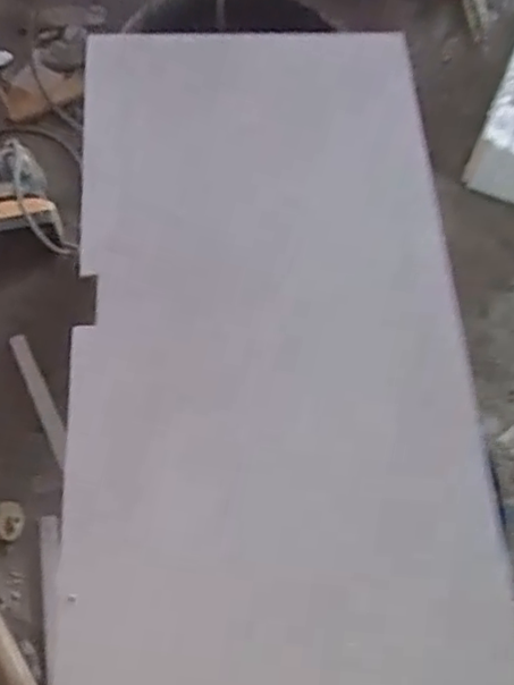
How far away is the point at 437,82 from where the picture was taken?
140.9 cm

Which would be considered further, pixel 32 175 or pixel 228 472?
pixel 32 175

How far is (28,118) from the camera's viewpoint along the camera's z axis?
4.347ft

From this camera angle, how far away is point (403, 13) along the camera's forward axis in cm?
139.7

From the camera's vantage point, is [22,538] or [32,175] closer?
[22,538]

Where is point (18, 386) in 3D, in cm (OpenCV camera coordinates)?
(-35.5, 6.9, 110.7)

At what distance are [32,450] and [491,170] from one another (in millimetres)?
834

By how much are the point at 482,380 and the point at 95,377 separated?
0.618 meters

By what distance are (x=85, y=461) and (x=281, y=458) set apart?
17.9cm

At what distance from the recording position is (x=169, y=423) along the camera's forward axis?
67.6 centimetres

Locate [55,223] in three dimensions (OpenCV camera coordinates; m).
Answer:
(-0.303, -0.174, 1.135)

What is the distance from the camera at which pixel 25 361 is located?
3.591ft

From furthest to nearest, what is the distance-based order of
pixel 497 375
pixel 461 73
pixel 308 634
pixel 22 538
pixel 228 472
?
pixel 461 73
pixel 497 375
pixel 22 538
pixel 228 472
pixel 308 634

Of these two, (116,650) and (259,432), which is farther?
(259,432)

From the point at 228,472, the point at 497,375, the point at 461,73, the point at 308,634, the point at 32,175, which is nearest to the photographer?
the point at 308,634

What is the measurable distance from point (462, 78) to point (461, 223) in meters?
0.361

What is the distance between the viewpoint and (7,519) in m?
0.961

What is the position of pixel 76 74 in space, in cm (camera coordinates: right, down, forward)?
(-30.6, -45.3, 130.8)

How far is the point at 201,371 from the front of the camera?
697 mm

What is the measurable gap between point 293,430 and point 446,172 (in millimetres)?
736

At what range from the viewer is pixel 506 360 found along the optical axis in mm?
1098

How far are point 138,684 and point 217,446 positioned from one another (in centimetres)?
21.3

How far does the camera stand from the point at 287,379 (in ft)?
2.255
